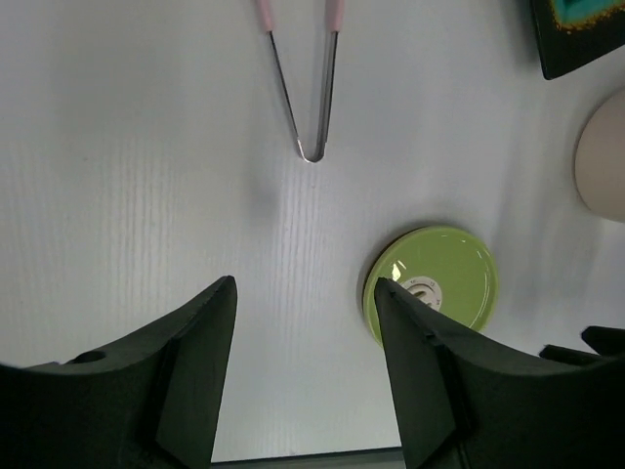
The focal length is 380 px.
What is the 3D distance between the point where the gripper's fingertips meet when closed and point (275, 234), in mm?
130

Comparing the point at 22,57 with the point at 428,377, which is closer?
the point at 428,377

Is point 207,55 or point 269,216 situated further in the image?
point 269,216

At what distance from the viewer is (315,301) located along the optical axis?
0.964 feet

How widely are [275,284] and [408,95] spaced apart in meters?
0.168

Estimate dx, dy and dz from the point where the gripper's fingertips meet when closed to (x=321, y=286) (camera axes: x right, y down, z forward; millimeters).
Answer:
(8, 18, 143)

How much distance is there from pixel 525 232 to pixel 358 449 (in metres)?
0.240

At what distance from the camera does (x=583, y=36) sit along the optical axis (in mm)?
268

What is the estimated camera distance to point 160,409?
7.3cm

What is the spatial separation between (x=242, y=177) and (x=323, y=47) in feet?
0.334

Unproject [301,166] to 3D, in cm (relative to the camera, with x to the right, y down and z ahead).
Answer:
(-0.9, -5.0, 26.7)

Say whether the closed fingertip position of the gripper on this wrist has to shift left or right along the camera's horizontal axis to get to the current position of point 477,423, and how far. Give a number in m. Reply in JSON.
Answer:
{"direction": "right", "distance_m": 0.030}

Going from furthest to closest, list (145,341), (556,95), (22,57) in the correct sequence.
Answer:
1. (556,95)
2. (22,57)
3. (145,341)

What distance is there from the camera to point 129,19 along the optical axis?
22.4 centimetres

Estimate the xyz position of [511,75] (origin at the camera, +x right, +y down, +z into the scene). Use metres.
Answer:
(0.149, -0.123, 0.285)

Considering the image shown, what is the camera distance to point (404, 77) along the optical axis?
0.268 meters

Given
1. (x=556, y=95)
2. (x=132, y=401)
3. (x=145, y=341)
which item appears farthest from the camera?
(x=556, y=95)

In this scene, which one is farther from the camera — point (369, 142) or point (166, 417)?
point (369, 142)

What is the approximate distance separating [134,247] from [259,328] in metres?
0.107

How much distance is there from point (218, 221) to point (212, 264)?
3.1 cm

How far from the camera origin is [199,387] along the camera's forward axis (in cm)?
9.9

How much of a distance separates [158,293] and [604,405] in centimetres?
26.6

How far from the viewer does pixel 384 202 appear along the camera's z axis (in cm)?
28.7

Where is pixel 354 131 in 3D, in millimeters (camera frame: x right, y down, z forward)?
(28, -75, 269)

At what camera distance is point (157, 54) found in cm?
23.1

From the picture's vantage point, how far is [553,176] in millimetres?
314

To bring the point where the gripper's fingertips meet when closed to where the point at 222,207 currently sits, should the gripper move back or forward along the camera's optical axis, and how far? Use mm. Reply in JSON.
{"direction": "forward", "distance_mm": 113}
